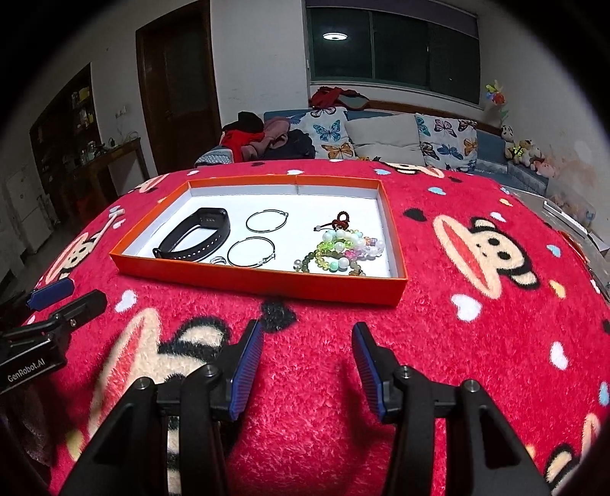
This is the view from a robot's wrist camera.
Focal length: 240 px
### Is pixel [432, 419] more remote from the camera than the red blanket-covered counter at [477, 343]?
No

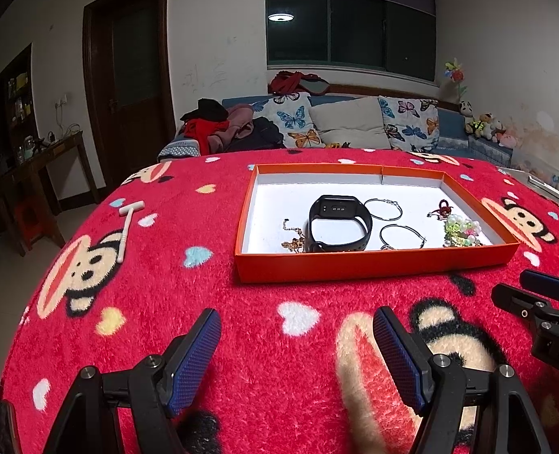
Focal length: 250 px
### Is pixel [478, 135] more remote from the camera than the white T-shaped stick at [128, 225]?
Yes

